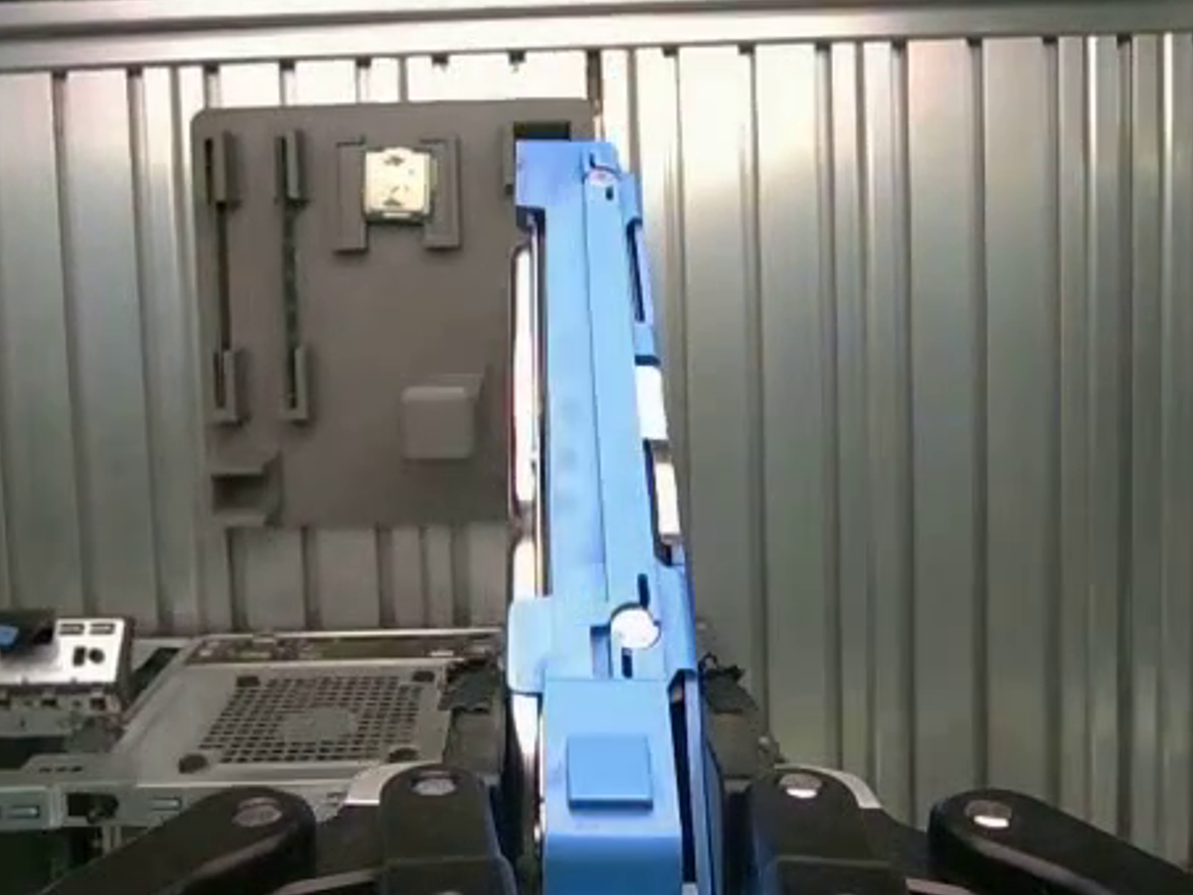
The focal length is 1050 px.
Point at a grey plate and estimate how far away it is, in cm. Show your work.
Position in the image: (385, 319)
Opposite edges: (390, 102), (403, 526)
Size in the image = sqrt((403 - 390)**2 + (526 - 102)**2) = 424 px
Actual size ~ 22.1 cm
Depth = focal length * actual size / size in the image = 1050 * 22.1 / 424 = 54.7 cm
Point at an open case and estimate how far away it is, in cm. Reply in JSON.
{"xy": [212, 754], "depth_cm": 40.9}
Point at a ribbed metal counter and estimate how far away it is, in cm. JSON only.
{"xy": [1004, 359], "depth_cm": 55.1}
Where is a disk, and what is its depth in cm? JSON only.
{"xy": [585, 385], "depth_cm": 17.8}
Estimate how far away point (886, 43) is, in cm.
54.2
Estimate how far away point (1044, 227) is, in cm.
54.7
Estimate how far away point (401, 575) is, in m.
0.56
